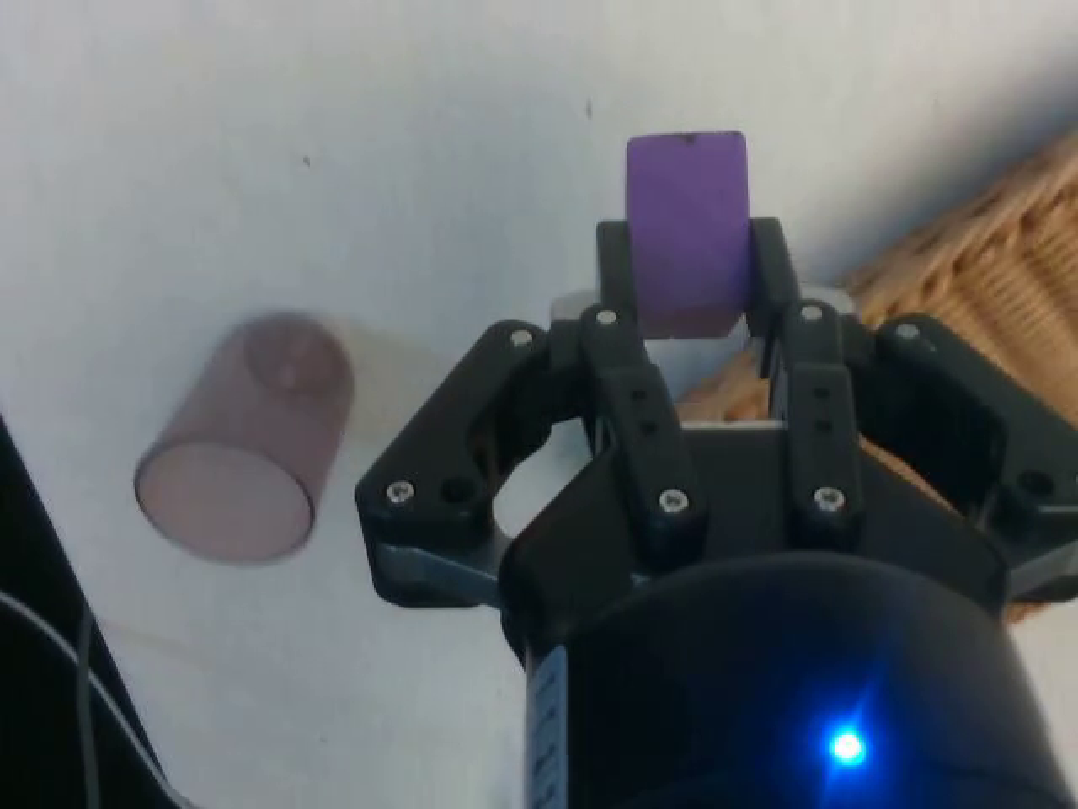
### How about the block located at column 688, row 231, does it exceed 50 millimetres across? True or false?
False

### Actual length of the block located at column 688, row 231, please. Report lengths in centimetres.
4.3

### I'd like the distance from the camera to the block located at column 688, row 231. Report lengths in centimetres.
21.3

